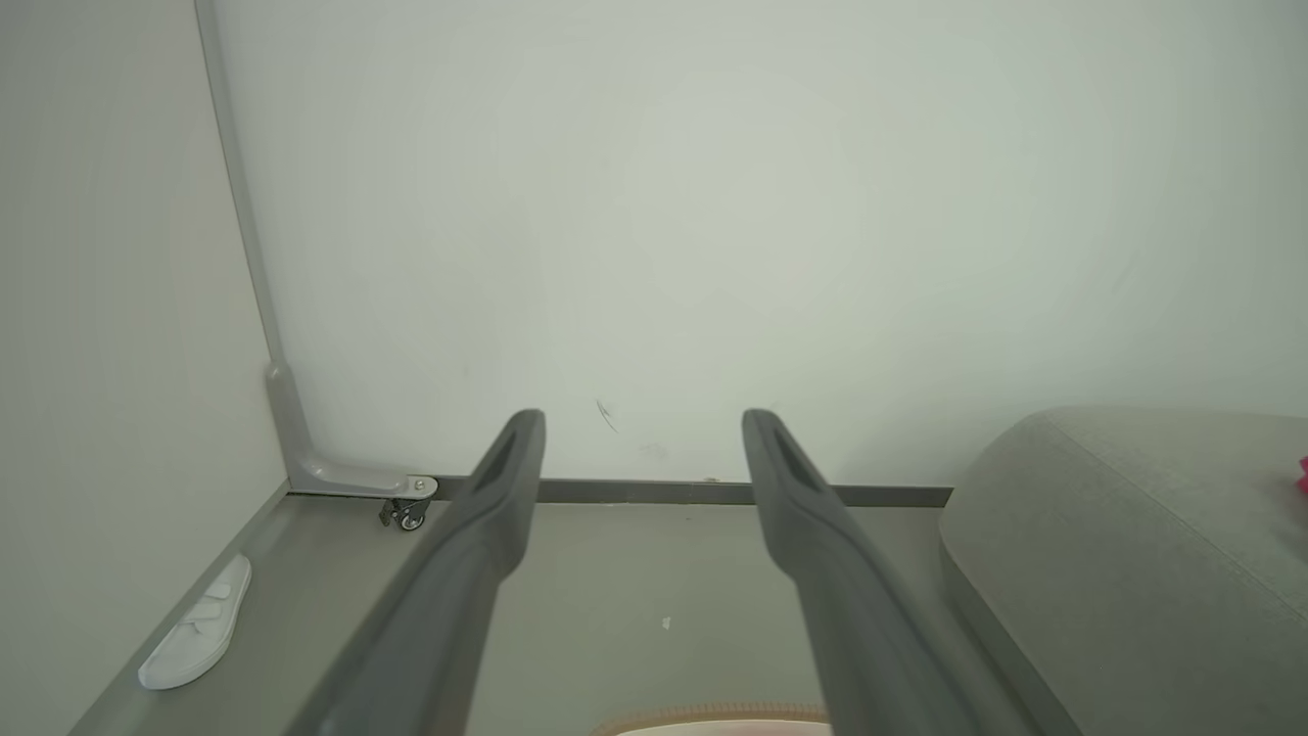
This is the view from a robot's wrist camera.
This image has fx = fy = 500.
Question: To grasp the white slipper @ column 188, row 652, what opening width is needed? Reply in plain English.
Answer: Side to side, the width of the white slipper @ column 188, row 652 is about 0.055m.

